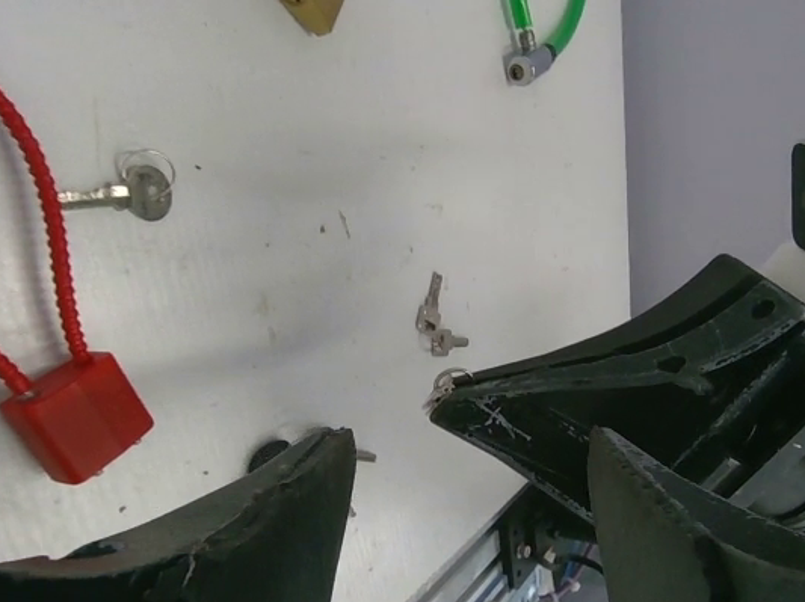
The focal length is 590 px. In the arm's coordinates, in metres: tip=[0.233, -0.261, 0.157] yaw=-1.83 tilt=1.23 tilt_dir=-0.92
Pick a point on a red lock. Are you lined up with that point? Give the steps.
Red lock: at (82, 414)
Going straight down, the gripper lands at: (145, 408)
Error right in the picture ≈ -0.032 m
Error up in the picture ≈ 0.002 m
Picture right, in the arm's axes = (cos(yaw), sin(yaw)) = (cos(-1.83), sin(-1.83)) = (-0.256, -0.967)
Picture up, in the arm's axes = (-sin(yaw), cos(yaw)) = (0.967, -0.256)
Move = error right × picture right + error up × picture up = -0.032 × (-0.256, -0.967) + 0.002 × (0.967, -0.256) = (0.010, 0.030) m
Goal = tip + move = (0.233, -0.261) + (0.010, 0.030) = (0.243, -0.231) m
Length of the move = √(0.010² + 0.030²) = 0.032 m
Lined up (within 0.02 m)? 0.032 ≥ 0.02, so no
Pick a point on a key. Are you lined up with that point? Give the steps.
Key: at (428, 317)
Going straight down, the gripper lands at: (145, 408)
Error right in the picture ≈ 0.176 m
Error up in the picture ≈ 0.042 m
Picture right, in the arm's axes = (cos(yaw), sin(yaw)) = (cos(-1.83), sin(-1.83)) = (-0.256, -0.967)
Picture up, in the arm's axes = (-sin(yaw), cos(yaw)) = (0.967, -0.256)
Move = error right × picture right + error up × picture up = 0.176 × (-0.256, -0.967) + 0.042 × (0.967, -0.256) = (-0.004, -0.181) m
Goal = tip + move = (0.233, -0.261) + (-0.004, -0.181) = (0.229, -0.442) m
Length of the move = √((-0.004)² + (-0.181)²) = 0.181 m
Lined up (within 0.02 m)? 0.181 ≥ 0.02, so no
